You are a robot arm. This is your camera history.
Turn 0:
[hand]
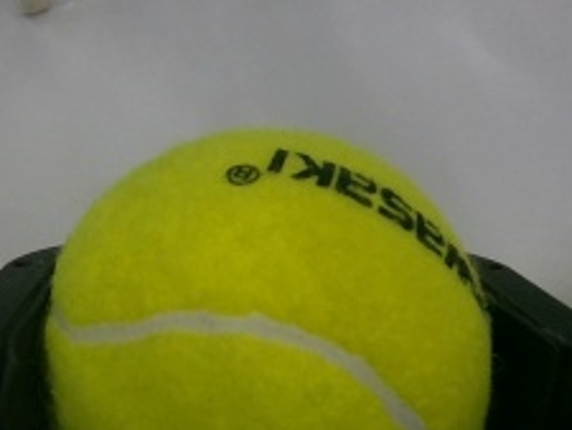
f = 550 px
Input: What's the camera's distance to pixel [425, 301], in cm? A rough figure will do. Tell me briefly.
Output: The depth is 7 cm.
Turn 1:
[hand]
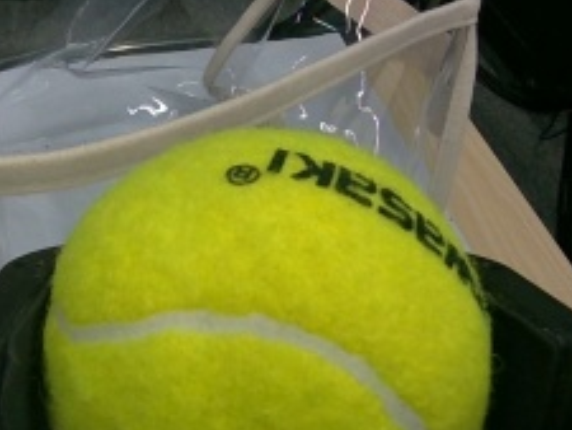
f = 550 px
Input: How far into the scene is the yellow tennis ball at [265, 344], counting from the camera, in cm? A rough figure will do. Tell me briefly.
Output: Roughly 6 cm.
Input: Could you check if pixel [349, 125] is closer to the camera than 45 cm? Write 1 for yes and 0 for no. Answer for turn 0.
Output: 1
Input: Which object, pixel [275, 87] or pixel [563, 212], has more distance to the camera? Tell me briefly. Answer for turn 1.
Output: Pixel [563, 212].
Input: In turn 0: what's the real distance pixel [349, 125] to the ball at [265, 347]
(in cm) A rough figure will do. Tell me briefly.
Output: I get 15 cm.
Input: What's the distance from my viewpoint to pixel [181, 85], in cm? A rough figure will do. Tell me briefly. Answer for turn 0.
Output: Roughly 20 cm from the viewpoint.
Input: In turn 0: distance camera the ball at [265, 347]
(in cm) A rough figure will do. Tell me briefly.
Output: The ball at [265, 347] sits about 6 cm away.
